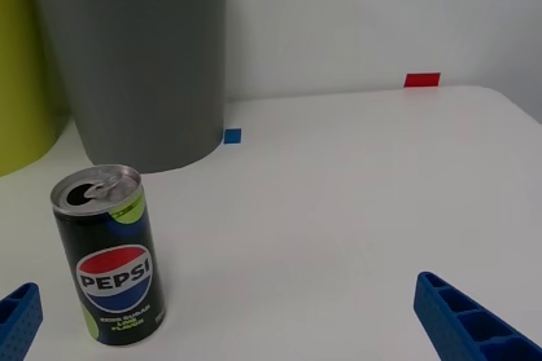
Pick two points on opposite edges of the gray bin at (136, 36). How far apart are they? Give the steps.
Physical size ≈ 16.3 cm
Edges: (55, 49), (224, 43)
Size in pixels = √((224 - 55)² + (49 - 43)²) = 169 px
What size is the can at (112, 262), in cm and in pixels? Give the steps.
Physical size ≈ 11.2 cm
Edges: (91, 166), (130, 343)
Size in pixels = √((130 - 91)² + (343 - 166)²) = 181 px
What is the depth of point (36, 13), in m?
0.48
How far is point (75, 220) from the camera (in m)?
0.27
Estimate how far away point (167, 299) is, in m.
0.35
